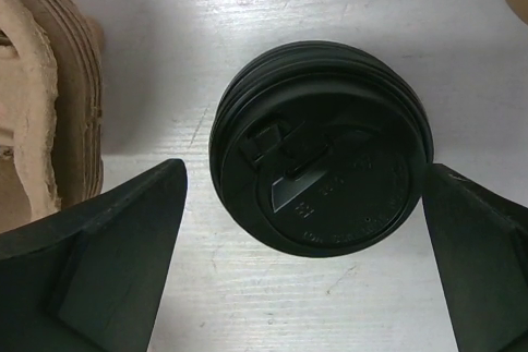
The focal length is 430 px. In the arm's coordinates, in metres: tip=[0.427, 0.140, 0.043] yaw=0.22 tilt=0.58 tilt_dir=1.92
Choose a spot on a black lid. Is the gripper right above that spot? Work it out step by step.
Black lid: pixel (321, 149)
Going straight down, the gripper lands at: (305, 160)
Error right in the picture ≈ 0.006 m
Error up in the picture ≈ 0.004 m
Picture right, in the arm's axes = (cos(yaw), sin(yaw)) = (cos(0.22), sin(0.22)) = (0.976, 0.218)
Picture up, in the arm's axes = (-sin(yaw), cos(yaw)) = (-0.218, 0.976)
Move = error right × picture right + error up × picture up = 0.006 × (0.976, 0.218) + 0.004 × (-0.218, 0.976) = (0.005, 0.005) m
Target = tip + move = (0.427, 0.140) + (0.005, 0.005) = (0.432, 0.145) m
Length of the move = √(0.005² + 0.005²) = 0.007 m
Lined up (within 0.02 m)? 0.007 < 0.02, so yes
